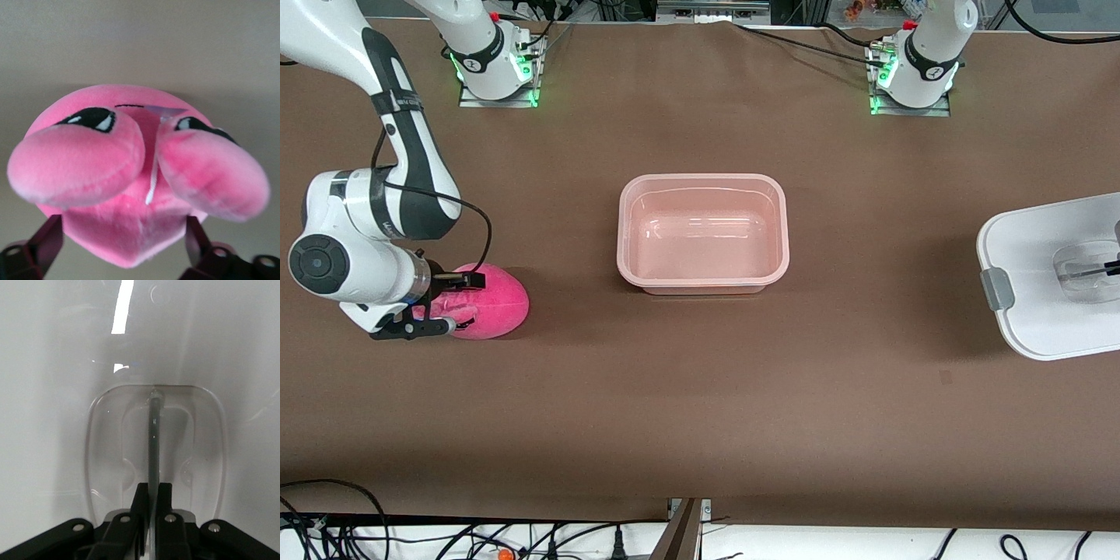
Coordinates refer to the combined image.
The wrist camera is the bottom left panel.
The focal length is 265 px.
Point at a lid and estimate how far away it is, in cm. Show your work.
Pixel: (111, 444)
Opposite edges: (86, 454), (224, 454)
Size in pixels = 224 - 86 = 138 px
True size ~ 11.3 cm
Depth = focal length * true size / size in pixels = 265 * 11.3 / 138 = 21.7 cm
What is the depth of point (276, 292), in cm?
20.2
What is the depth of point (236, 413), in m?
0.223
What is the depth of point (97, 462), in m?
0.206
